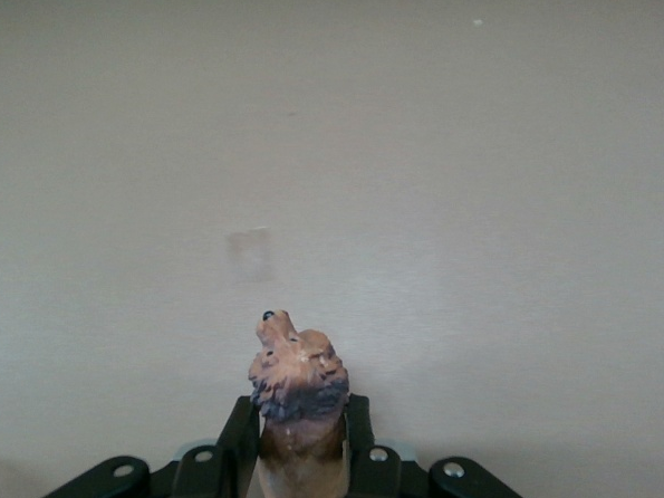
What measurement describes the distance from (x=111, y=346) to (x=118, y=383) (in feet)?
0.062

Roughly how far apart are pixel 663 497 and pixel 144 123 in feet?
1.033

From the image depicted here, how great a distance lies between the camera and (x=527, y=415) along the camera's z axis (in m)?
0.192

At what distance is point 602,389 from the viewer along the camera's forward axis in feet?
0.637

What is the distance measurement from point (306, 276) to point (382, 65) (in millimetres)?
134

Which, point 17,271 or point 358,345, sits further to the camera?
point 17,271

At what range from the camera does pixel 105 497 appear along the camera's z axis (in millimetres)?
97

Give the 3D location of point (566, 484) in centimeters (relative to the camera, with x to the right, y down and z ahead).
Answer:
(10.1, 10.1, 18.3)

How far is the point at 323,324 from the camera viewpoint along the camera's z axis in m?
0.211

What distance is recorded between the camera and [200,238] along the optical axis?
0.229 metres

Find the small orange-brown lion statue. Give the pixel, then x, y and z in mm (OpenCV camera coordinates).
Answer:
[299, 404], at (-10, 48, 131)

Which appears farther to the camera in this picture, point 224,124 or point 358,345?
point 224,124

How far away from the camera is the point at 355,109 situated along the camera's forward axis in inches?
9.72

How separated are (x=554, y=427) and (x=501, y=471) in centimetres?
3.1

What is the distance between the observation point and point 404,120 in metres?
0.243

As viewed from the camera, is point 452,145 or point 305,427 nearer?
point 305,427

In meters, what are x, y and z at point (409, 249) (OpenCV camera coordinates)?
(0.039, 0.000, 0.220)

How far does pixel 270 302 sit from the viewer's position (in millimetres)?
216
